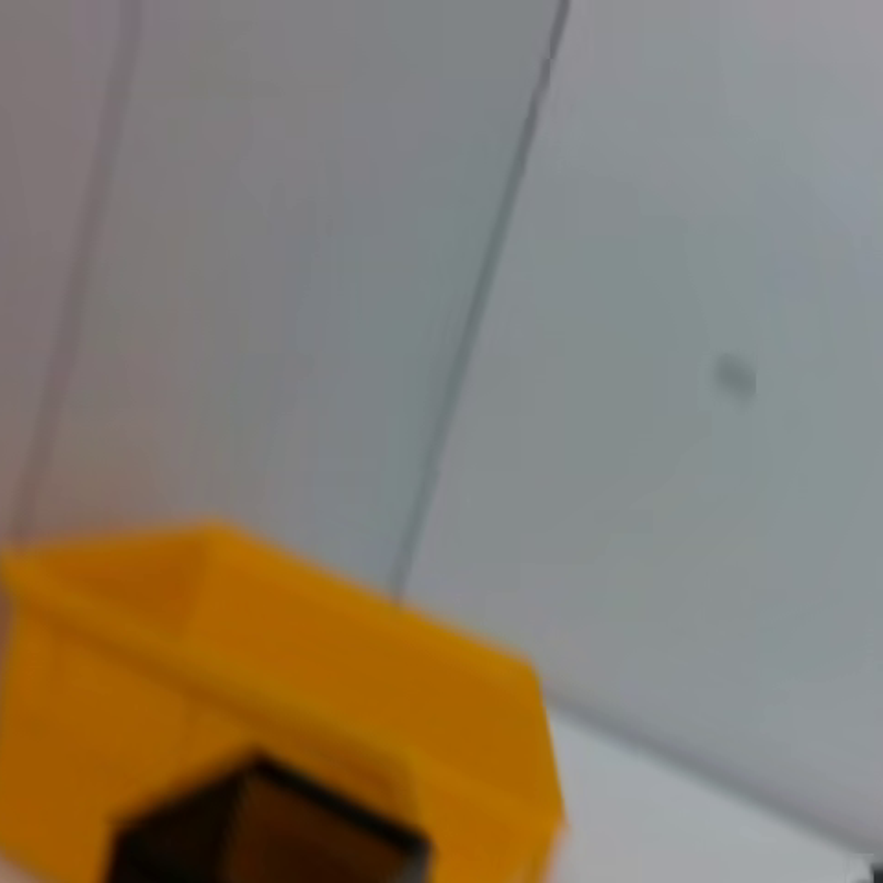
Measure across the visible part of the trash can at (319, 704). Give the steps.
Physical span ≈ 22.4 cm
Opposite edges: (0, 704), (543, 704)
Span in pixels = 543 − 0 = 543 px
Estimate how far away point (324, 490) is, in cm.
70.8
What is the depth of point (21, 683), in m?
0.441
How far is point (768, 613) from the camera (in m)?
0.769
